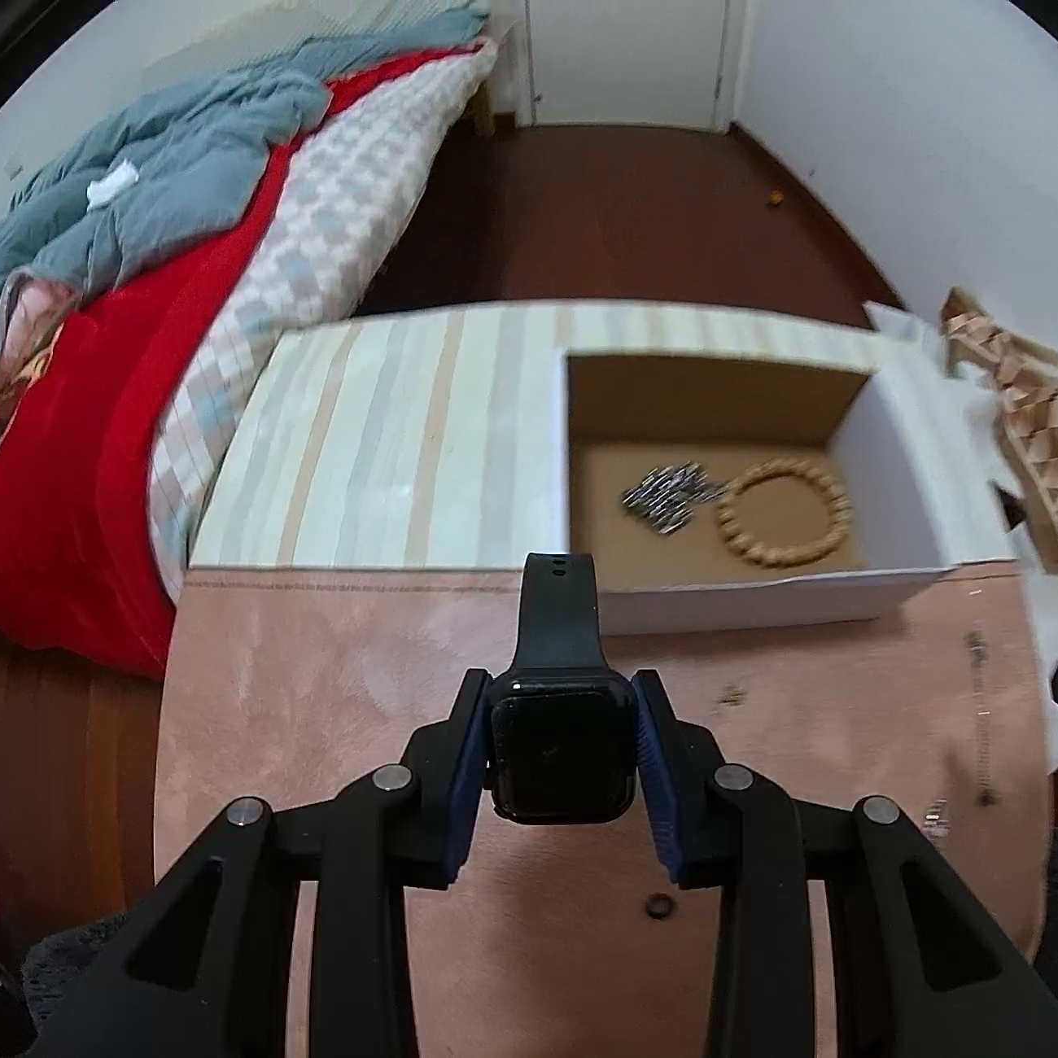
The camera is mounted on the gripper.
[request] Give your best guess for how wide the black smartwatch at 562,714 is. I need it in metres. No need to be exact. Just the number.
[reply] 0.03
[request] Which is the far one, the striped cloth at 391,442 or the black smartwatch at 562,714?
[reply] striped cloth
[request] Please report the distance between the lens and the box at 635,413. I need it in metres. No need to be exact. Just the number.
[reply] 0.27
